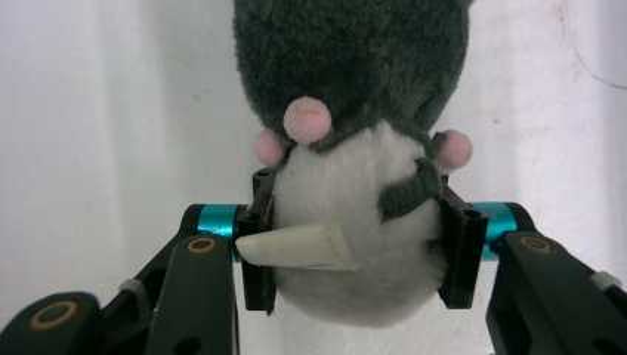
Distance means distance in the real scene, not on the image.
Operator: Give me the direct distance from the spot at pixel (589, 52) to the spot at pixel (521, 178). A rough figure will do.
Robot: Best guess: 55 millimetres.
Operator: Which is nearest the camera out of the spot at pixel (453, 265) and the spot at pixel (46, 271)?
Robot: the spot at pixel (453, 265)
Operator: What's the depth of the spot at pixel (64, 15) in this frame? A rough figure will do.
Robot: Estimated at 114 millimetres.
